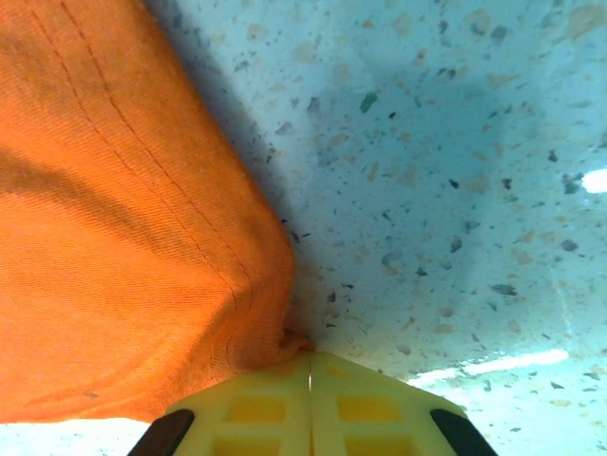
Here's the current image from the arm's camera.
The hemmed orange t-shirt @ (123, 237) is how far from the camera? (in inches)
3.3 inches
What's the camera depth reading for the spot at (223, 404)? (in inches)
2.6 inches
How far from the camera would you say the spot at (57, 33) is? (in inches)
2.5 inches
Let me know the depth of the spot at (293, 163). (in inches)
2.8 inches
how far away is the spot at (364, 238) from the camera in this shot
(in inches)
2.9 inches
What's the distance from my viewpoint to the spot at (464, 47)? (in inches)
2.1 inches
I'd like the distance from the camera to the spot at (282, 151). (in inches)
2.7 inches
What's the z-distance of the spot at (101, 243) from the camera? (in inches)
3.4 inches
